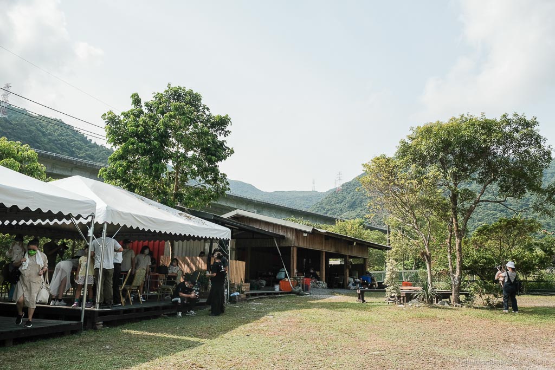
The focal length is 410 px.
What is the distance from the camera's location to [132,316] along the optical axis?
8.59m

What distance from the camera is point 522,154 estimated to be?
13.2 meters

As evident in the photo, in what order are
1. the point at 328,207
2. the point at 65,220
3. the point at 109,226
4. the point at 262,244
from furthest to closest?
the point at 328,207 → the point at 262,244 → the point at 109,226 → the point at 65,220

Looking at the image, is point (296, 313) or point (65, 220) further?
point (296, 313)

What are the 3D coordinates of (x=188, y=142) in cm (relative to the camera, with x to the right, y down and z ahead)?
(-368, -175, 1691)

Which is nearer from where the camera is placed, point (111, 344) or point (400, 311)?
point (111, 344)

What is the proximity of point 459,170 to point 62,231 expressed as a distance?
13.1 meters

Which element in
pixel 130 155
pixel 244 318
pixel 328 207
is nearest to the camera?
pixel 244 318

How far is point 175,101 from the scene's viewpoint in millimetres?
17828

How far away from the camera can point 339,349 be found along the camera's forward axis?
20.9 feet

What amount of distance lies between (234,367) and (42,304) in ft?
17.9

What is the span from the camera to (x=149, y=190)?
57.3ft

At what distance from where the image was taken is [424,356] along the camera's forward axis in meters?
5.97

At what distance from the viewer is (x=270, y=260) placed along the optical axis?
958 inches

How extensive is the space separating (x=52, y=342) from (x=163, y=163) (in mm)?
11127

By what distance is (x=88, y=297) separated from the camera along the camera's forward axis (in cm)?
862

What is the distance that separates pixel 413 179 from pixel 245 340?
10.1 m

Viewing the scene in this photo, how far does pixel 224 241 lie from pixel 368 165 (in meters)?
6.53

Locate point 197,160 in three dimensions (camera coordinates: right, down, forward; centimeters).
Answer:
(-335, -104, 1697)

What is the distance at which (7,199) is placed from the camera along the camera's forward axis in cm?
567

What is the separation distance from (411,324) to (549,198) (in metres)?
8.05

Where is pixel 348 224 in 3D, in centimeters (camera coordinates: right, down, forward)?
(696, 387, 3981)
